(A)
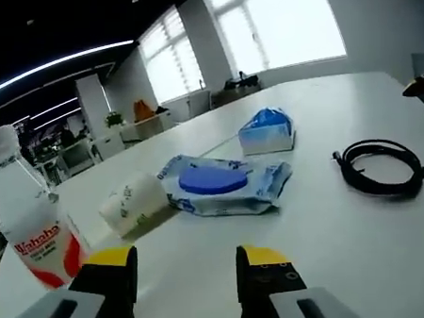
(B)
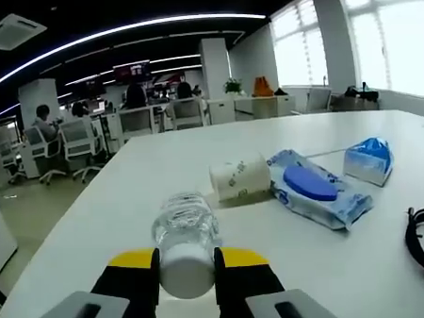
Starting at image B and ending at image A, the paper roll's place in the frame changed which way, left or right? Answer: Left.
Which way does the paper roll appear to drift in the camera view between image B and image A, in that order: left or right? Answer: Left.
